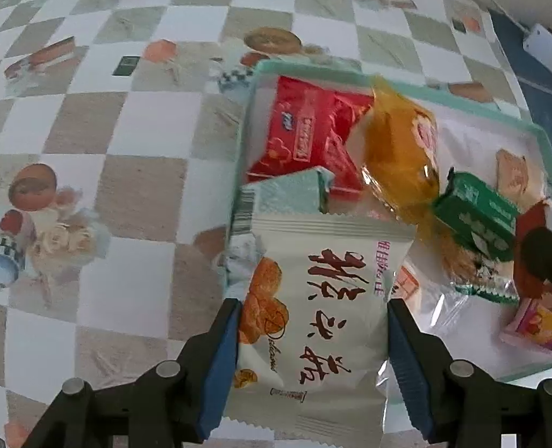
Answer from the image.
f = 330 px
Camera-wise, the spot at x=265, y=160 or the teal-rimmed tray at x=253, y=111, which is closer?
Closer: the spot at x=265, y=160
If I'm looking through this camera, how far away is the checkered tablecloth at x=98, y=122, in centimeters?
I'd estimate 23.1 centimeters.
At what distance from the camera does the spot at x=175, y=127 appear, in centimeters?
23.6 centimeters or so.
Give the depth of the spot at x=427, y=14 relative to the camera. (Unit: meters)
It's roughly 0.325 meters from the lens.
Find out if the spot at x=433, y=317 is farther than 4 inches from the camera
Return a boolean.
true
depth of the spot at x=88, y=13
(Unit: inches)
10.8 inches, roughly.
